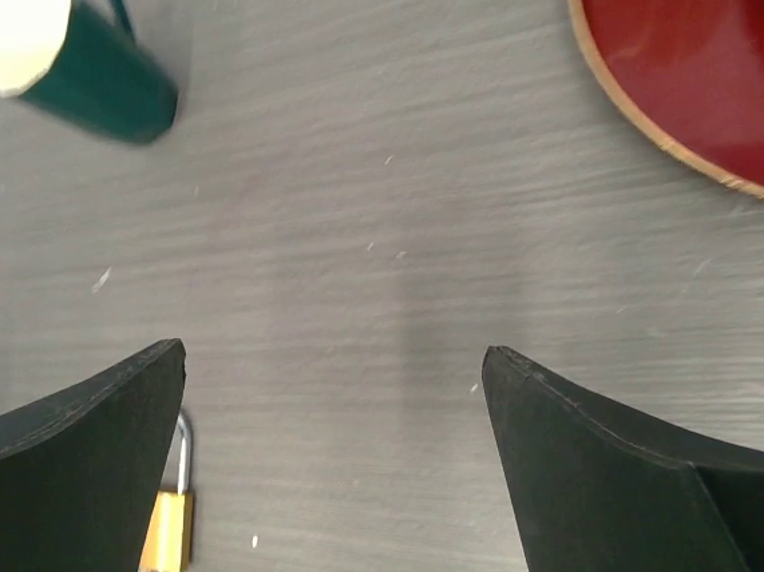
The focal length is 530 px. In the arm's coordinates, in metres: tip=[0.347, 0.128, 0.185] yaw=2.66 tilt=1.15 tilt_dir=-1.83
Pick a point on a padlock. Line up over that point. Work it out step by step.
Padlock: pixel (165, 552)
Going straight down, the gripper lands at: (462, 388)
Gap right in the image ≈ -0.195 m
Gap up in the image ≈ -0.104 m
Image right, in the arm's axes = (cos(yaw), sin(yaw)) = (cos(2.66), sin(2.66)) = (-0.886, 0.463)
Image up, in the arm's axes = (-sin(yaw), cos(yaw)) = (-0.463, -0.886)
Move = gap right × image right + gap up × image up = -0.195 × (-0.886, 0.463) + (-0.104) × (-0.463, -0.886) = (0.221, 0.002) m
New position = tip + move = (0.347, 0.128) + (0.221, 0.002) = (0.568, 0.130) m
Distance to move = √(0.221² + 0.002²) = 0.221 m
Lined up to begin with (within 0.02 m)? 0.221 ≥ 0.02, so no
